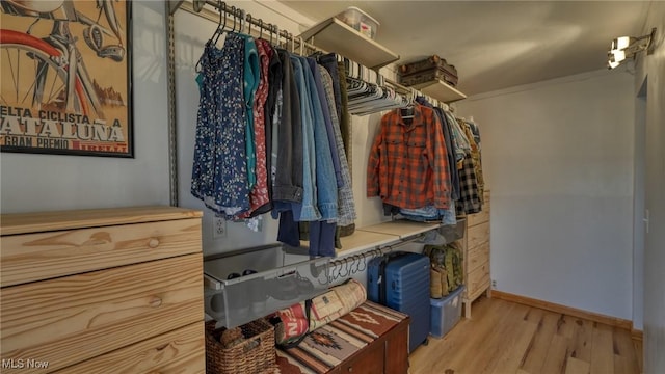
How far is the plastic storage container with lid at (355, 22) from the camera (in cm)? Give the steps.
Endpoints: (339, 12), (375, 35)
True size ~ 23.1 cm
Size in the image = sqrt((375 - 339)**2 + (35 - 12)**2) = 43 px
Focal length ~ 290 px
Distance from the camera = focal length * true size / size in the image = 290 * 23.1 / 43 = 155.8 cm
